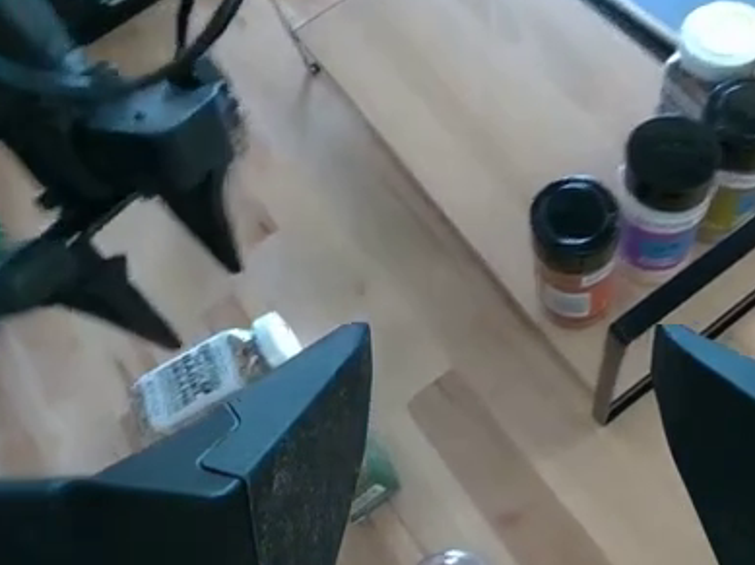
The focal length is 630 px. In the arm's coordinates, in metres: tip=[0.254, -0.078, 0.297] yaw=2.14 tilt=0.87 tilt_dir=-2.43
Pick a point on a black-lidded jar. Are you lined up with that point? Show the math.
Black-lidded jar: pixel (670, 164)
Where the gripper would land if it went straight down: (558, 517)
Gap right in the image ≈ 0.066 m
Gap up in the image ≈ 0.140 m
Image right, in the arm's axes = (cos(yaw), sin(yaw)) = (cos(2.14), sin(2.14)) = (-0.539, 0.842)
Image up, in the arm's axes = (-sin(yaw), cos(yaw)) = (-0.842, -0.539)
Move = gap right × image right + gap up × image up = 0.066 × (-0.539, 0.842) + 0.140 × (-0.842, -0.539) = (-0.153, -0.020) m
Target = tip + move = (0.254, -0.078) + (-0.153, -0.020) = (0.101, -0.098) m
Length of the move = √((-0.153)² + (-0.020)²) = 0.154 m
Lined up (within 0.02 m)? 0.154 ≥ 0.02, so no
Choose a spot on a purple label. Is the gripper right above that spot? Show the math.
Purple label: pixel (653, 251)
Where the gripper would land if it went straight down: (558, 517)
Gap right in the image ≈ 0.063 m
Gap up in the image ≈ 0.127 m
Image right, in the arm's axes = (cos(yaw), sin(yaw)) = (cos(2.14), sin(2.14)) = (-0.539, 0.842)
Image up, in the arm's axes = (-sin(yaw), cos(yaw)) = (-0.842, -0.539)
Move = gap right × image right + gap up × image up = 0.063 × (-0.539, 0.842) + 0.127 × (-0.842, -0.539) = (-0.141, -0.015) m
Target = tip + move = (0.254, -0.078) + (-0.141, -0.015) = (0.113, -0.093) m
Length of the move = √((-0.141)² + (-0.015)²) = 0.142 m
Lined up (within 0.02 m)? 0.142 ≥ 0.02, so no
